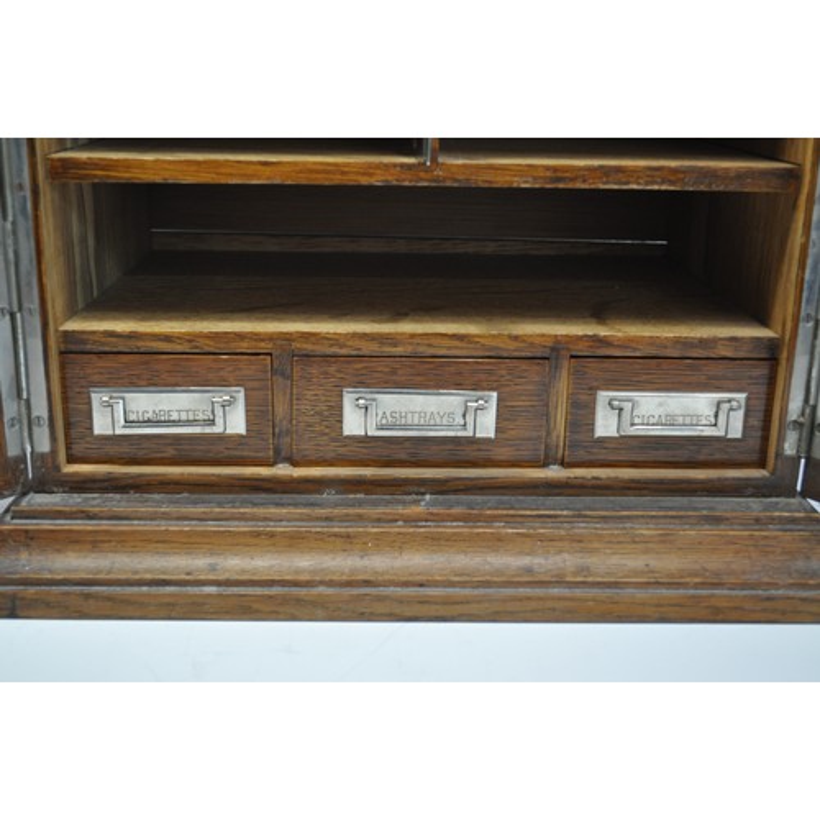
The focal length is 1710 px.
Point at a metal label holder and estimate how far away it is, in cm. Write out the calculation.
Position in the image: (168, 410)
Edges: (92, 410), (245, 410)
Span in pixels = 245 - 92 = 153 px
Actual span ≈ 6.5 cm
Distance from the camera = focal length · actual span / span in pixels = 1710 · 6.5 / 153 = 72.6 cm
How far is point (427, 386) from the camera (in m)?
0.731
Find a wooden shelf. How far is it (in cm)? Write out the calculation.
Position in the image: (437, 173)
Edges: (50, 159), (797, 166)
Span in pixels = √((797 - 50)² + (166 - 159)²) = 747 px
Actual span ≈ 30.7 cm
Distance from the camera = focal length · actual span / span in pixels = 1710 · 30.7 / 747 = 70.3 cm
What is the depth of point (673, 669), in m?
0.681
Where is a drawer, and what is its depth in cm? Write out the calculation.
Position in the image: (419, 412)
Edges: (294, 412), (543, 412)
Span in pixels = 543 - 294 = 249 px
Actual span ≈ 10.7 cm
Distance from the camera = focal length · actual span / span in pixels = 1710 · 10.7 / 249 = 73.5 cm
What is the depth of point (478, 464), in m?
0.745
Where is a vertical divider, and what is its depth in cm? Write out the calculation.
Position in the image: (282, 402)
Edges: (282, 345), (282, 463)
Span in pixels = 463 - 345 = 118 px
Actual span ≈ 5.1 cm
Distance from the camera = focal length · actual span / span in pixels = 1710 · 5.1 / 118 = 73.9 cm
